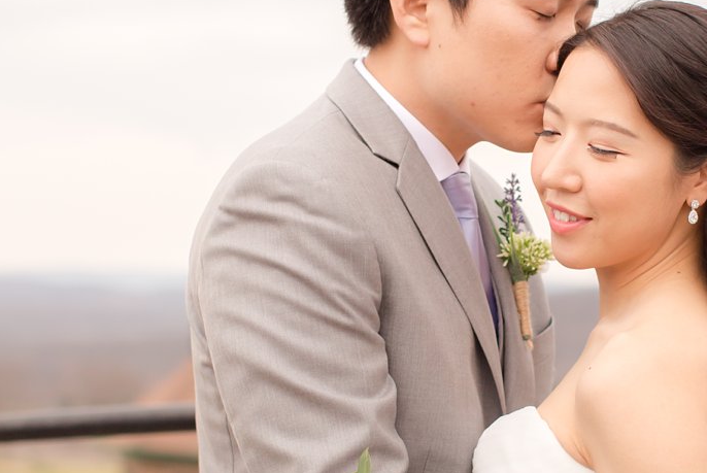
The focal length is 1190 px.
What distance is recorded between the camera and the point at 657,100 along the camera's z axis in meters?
2.21

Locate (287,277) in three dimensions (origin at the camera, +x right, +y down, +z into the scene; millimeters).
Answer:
(-118, 75, 2169)

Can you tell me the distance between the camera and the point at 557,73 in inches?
98.9

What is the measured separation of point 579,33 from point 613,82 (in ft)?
0.62

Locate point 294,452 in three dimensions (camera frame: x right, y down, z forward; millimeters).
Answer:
(-102, 377, 2085)

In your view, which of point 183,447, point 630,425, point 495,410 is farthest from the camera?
point 183,447

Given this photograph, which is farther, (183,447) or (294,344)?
(183,447)

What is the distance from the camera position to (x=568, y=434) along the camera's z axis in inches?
87.9

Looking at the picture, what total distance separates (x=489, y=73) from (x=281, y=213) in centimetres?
59

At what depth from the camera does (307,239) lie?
2.21 m

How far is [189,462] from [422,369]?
1141 inches

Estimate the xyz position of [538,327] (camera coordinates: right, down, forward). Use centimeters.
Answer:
(48, 23, 302)

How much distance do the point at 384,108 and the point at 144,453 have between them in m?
29.9

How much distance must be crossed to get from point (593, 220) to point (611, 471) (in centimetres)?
50

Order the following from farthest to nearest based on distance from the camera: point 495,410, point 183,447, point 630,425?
point 183,447 > point 495,410 > point 630,425

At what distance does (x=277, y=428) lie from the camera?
211 cm

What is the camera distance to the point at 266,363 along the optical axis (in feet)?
6.95

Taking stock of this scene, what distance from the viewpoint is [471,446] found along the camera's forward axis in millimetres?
2361

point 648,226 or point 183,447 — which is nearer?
point 648,226

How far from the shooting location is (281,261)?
217cm

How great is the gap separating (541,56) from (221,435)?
3.37 ft

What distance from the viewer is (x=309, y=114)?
8.23 ft

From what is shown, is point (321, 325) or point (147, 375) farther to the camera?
point (147, 375)
